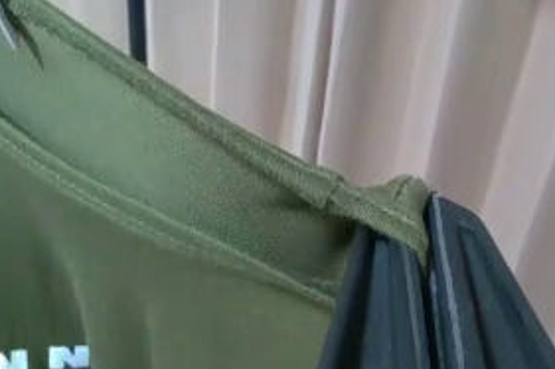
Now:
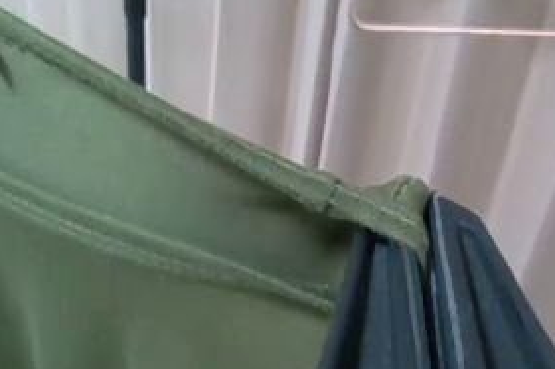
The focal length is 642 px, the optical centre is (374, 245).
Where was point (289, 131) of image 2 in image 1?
[291, 92]
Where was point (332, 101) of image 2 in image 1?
[335, 58]
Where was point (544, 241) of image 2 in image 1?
[547, 202]
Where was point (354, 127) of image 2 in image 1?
[357, 84]
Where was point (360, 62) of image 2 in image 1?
[363, 17]
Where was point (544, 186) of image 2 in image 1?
[548, 141]
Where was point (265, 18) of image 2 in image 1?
out of view
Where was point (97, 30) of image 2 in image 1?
out of view
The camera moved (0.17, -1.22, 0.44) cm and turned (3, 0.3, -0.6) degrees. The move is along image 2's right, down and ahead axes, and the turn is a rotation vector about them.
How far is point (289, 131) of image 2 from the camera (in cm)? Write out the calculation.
In image 1: (291, 92)
Lens distortion: small
With the camera's turn undone = (291, 92) rotated by (-3, -0.3, 0.6) degrees = (290, 126)
Shift in y = 126 − 131 = -5 px, too small to triangulate
Estimated depth ≈ 99.2 cm
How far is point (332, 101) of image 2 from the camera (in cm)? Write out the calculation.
In image 1: (335, 58)
Lens distortion: small
With the camera's turn undone = (335, 58) rotated by (-3, -0.3, 0.6) degrees = (334, 93)
Shift in y = 93 − 101 = -8 px, too small to triangulate
Estimated depth ≈ 90.3 cm
